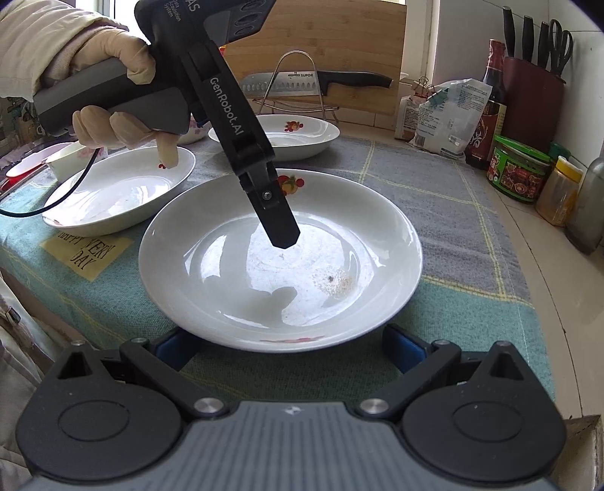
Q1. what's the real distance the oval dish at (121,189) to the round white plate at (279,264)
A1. approximately 9.0 inches

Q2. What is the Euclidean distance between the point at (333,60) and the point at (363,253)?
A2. approximately 16.3 inches

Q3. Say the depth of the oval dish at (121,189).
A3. approximately 11.0 inches

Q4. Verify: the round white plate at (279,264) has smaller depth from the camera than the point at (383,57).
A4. yep

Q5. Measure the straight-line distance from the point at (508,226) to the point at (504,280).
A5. approximately 4.7 inches

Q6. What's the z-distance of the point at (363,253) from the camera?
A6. approximately 7.8 inches

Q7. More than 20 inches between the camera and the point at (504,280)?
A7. nope

